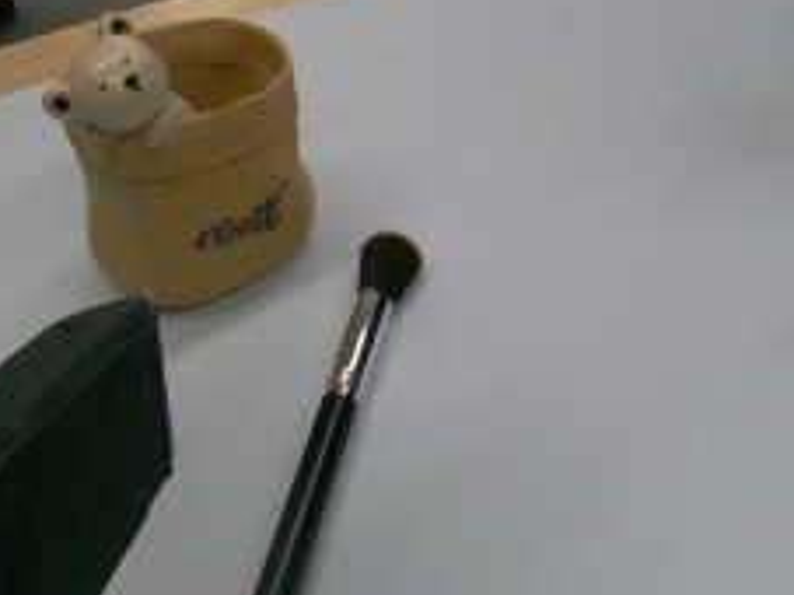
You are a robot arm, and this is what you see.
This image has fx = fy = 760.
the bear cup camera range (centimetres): 24.8
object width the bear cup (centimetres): 7.4
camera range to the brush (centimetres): 23.4
